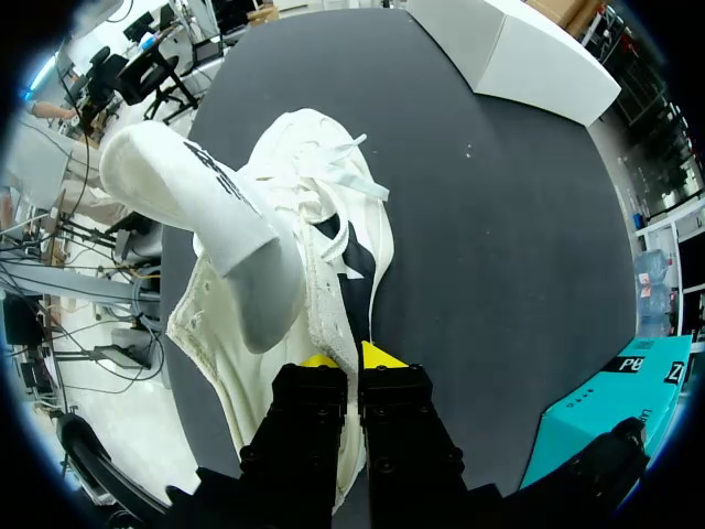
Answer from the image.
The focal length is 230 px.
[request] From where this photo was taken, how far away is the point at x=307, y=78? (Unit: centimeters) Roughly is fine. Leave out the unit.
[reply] 24
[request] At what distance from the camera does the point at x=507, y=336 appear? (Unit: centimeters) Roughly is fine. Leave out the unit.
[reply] 17
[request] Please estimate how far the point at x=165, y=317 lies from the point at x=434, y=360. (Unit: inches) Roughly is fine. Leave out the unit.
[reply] 11
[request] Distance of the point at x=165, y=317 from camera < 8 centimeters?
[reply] No.
